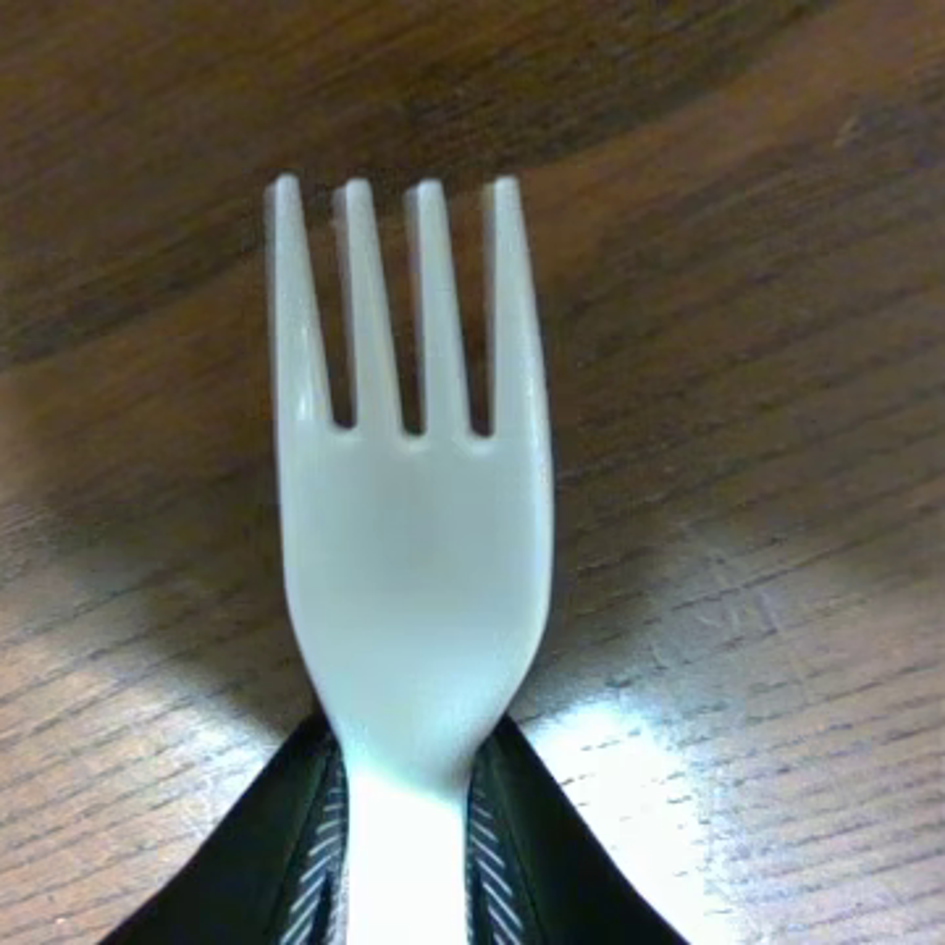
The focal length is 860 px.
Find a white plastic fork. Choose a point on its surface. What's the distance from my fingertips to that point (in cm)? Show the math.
Where the fingertips would meet: at (400, 781), depth ≈ 9.5 cm
White plastic fork: at (418, 510), depth ≈ 8.3 cm
Forward = object depth - fingertip depth = 8.3 - 9.5 = -1.2 cm
Right of the fingertips ≈ 0.2 cm
Down from the fingertips ≈ -3.1 cm
Total distance = √(forward² + right² + down²) = √((-1.2)² + 0.2² + (-3.1)²) = 3.3 cm
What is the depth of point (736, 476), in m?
0.081
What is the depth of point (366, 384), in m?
0.079
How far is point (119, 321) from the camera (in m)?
0.079
